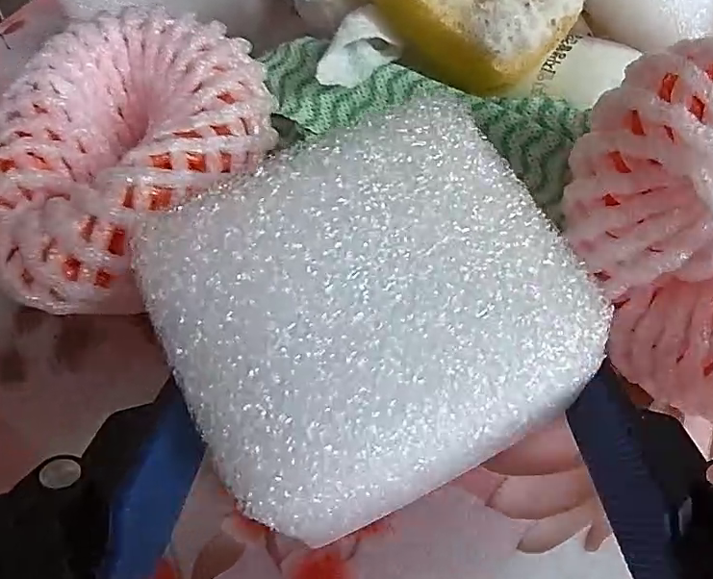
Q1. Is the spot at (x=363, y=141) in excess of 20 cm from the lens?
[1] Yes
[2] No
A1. 2

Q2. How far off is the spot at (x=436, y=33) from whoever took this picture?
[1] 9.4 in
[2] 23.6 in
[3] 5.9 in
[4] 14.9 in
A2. 3

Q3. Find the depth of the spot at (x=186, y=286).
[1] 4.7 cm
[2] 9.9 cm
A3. 2

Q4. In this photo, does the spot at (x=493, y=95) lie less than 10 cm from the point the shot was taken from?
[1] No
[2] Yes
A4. 1

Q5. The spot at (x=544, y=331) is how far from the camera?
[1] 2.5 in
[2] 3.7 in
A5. 2

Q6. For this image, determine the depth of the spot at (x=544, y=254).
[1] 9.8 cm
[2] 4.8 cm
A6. 1

